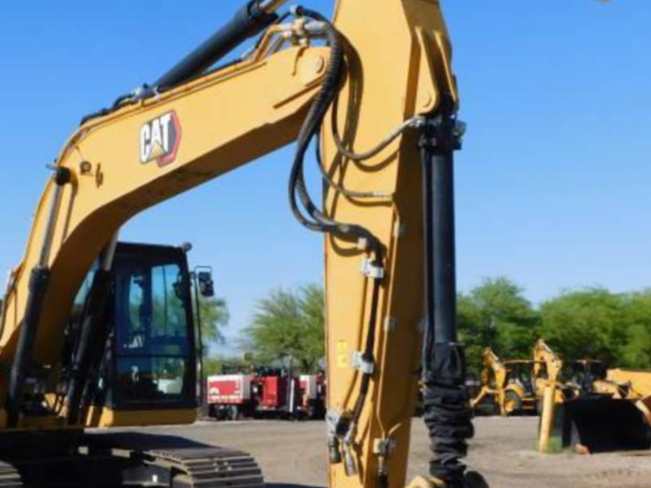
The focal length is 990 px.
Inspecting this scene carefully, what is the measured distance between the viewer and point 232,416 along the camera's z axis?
127 ft

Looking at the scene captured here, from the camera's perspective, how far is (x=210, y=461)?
9.67 m

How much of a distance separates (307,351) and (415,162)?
2325 inches

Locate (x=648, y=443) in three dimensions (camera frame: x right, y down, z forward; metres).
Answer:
(6.06, 3.78, 19.29)

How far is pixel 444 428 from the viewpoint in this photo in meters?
5.19

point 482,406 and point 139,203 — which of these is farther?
point 482,406

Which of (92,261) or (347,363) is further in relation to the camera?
(92,261)

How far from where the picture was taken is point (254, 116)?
23.1ft

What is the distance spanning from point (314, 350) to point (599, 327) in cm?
1731

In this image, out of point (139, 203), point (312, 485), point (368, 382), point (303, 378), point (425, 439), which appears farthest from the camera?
point (303, 378)

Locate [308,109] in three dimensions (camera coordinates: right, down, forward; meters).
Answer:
(-0.12, -0.88, 6.62)

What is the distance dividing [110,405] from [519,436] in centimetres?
1688

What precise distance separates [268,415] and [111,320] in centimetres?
3027

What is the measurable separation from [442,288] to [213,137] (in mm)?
2678

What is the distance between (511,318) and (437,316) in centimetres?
5758

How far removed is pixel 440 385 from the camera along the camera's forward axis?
5279 millimetres

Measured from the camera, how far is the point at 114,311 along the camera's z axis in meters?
9.87

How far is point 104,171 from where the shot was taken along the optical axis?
894 centimetres

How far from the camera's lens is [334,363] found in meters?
6.05

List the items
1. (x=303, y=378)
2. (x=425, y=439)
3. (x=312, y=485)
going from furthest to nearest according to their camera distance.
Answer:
(x=303, y=378) > (x=425, y=439) > (x=312, y=485)

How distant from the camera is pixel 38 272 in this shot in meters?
9.59

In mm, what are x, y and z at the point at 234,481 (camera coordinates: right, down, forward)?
(-879, 2303, 9509)

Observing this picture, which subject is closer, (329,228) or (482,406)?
(329,228)
